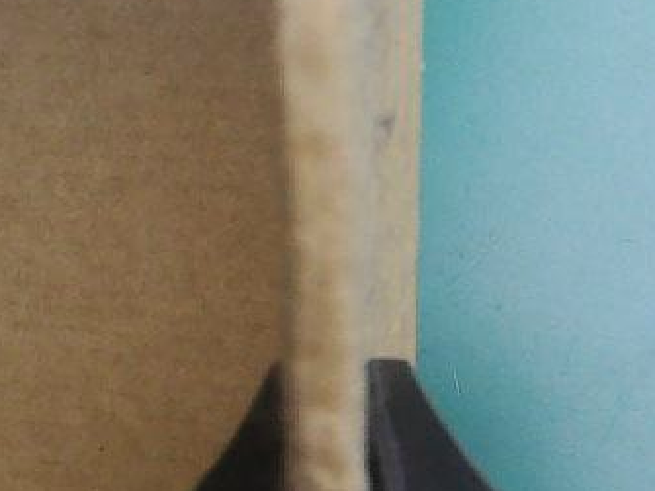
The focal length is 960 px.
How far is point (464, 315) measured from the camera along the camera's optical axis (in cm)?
42.2

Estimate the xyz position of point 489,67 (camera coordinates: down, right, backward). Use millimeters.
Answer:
(-84, 77, -452)

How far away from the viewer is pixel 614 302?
1.342 ft

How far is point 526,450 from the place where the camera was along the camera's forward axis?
401mm

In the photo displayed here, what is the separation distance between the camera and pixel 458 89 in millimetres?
453

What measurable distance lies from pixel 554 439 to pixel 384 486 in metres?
0.325

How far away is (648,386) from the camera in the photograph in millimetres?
397

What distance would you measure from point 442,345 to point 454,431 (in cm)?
3.6

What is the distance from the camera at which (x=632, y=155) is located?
1.392 ft

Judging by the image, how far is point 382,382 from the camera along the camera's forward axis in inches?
4.32

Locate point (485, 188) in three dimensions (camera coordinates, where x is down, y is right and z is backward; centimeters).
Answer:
(-2.6, 7.2, -43.6)

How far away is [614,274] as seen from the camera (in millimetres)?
412

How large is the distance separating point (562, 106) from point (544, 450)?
0.500 ft

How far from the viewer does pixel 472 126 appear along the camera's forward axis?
446 mm

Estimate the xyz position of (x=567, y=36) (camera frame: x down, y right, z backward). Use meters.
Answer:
(-0.098, 0.113, -0.447)
